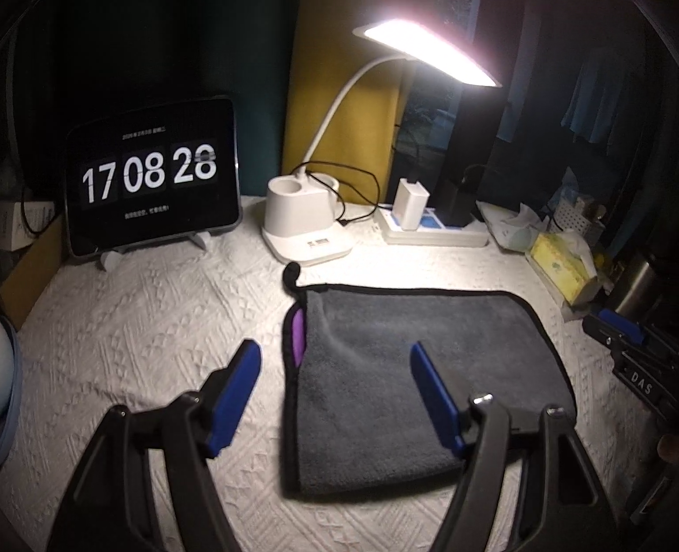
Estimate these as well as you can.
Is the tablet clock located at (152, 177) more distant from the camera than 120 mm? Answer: Yes
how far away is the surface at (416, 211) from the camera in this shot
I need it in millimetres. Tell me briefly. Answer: The camera sees the surface at (416, 211) at a depth of 343 mm.
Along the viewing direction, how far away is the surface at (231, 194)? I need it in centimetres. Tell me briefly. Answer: The surface at (231, 194) lies at roughly 31.4 cm from the camera.
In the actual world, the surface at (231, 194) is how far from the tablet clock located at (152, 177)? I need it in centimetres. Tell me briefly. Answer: The surface at (231, 194) and the tablet clock located at (152, 177) are 11.0 cm apart.
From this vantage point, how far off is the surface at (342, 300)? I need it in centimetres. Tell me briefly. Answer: The surface at (342, 300) appears at a camera distance of 26.5 cm.
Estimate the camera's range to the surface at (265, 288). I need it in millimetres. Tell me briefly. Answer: The camera is separated from the surface at (265, 288) by 275 mm.
